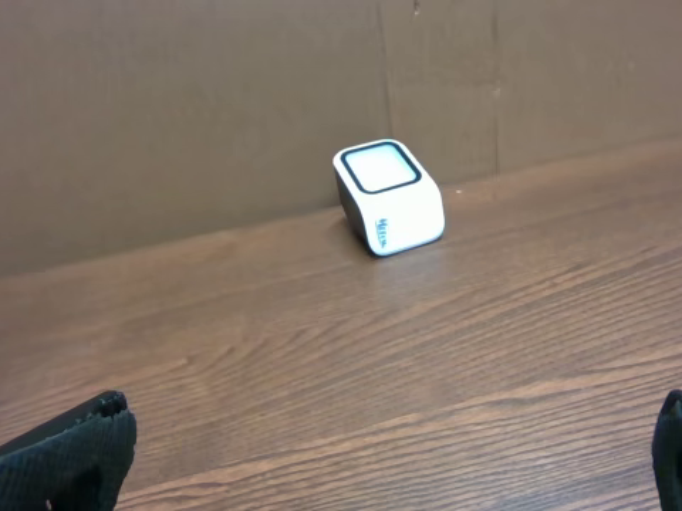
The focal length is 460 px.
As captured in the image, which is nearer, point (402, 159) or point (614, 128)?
point (402, 159)

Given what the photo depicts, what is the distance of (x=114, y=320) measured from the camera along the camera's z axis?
474 millimetres

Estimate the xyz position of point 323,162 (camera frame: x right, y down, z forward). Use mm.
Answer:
(-22, -123, 614)

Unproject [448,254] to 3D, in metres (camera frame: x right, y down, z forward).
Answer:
(0.112, -0.001, 0.473)

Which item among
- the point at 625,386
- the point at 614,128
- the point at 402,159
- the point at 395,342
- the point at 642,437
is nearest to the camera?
the point at 642,437

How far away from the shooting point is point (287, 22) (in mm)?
531

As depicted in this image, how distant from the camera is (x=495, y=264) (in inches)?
17.42

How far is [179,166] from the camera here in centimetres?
59.9

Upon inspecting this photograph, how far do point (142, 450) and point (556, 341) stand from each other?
12.02 inches

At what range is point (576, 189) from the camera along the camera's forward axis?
0.556 m

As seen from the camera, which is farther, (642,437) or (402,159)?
(402,159)

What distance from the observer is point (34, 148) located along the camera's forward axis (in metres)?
0.574

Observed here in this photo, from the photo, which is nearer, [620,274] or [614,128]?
[620,274]

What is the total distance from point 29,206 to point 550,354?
631 mm

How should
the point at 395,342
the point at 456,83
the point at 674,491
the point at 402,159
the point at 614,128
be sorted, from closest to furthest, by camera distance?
the point at 674,491 → the point at 395,342 → the point at 402,159 → the point at 456,83 → the point at 614,128

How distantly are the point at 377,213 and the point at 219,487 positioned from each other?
284 mm

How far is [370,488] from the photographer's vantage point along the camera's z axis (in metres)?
0.264

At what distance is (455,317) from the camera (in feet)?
1.260

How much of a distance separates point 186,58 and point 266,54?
91 mm

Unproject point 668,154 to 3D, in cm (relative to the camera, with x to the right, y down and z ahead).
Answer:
(44.8, -13.9, 60.3)

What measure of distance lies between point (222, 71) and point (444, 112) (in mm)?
280

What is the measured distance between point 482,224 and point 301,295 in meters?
0.221

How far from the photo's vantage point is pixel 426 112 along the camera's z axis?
1.959 ft
